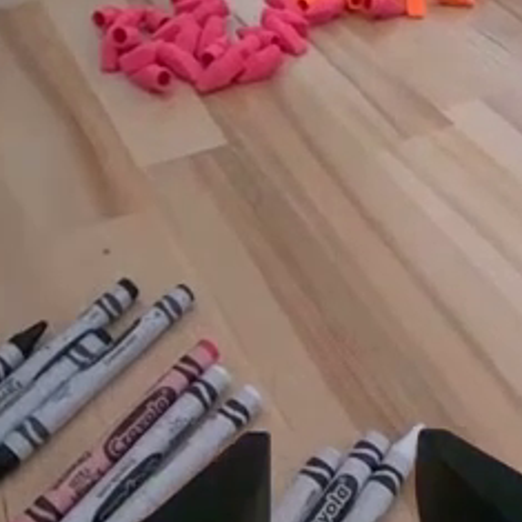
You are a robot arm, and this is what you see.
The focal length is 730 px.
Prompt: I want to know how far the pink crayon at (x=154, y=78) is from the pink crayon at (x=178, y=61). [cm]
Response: 1.8

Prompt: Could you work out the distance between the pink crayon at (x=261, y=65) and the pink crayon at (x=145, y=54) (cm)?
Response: 5.6

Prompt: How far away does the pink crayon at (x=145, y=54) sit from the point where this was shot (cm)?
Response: 34.6

